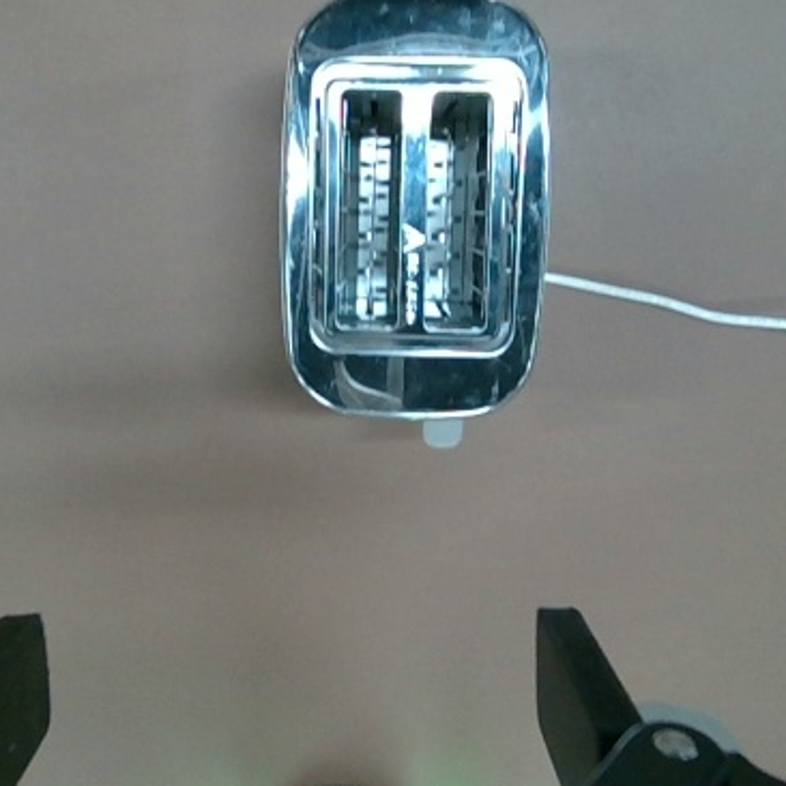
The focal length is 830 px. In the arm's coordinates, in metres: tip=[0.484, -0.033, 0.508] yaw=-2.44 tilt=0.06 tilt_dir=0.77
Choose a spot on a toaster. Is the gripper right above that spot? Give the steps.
Toaster: at (411, 233)
Going straight down, the gripper lands at: (355, 356)
Gap right in the picture ~ 0.033 m
Gap up in the picture ~ 0.073 m
Picture right, in the arm's axes = (cos(yaw), sin(yaw)) = (cos(-2.44), sin(-2.44)) = (-0.764, -0.645)
Picture up, in the arm's axes = (-sin(yaw), cos(yaw)) = (0.645, -0.764)
Move = gap right * picture right + gap up * picture up = 0.033 * (-0.764, -0.645) + 0.073 * (0.645, -0.764) = (0.022, -0.077) m
Goal = tip + move = (0.484, -0.033) + (0.022, -0.077) = (0.506, -0.110) m
Length of the move = sqrt(0.022**2 + (-0.077)**2) = 0.080 m
Lined up (within 0.02 m)? 0.080 >= 0.02, so no
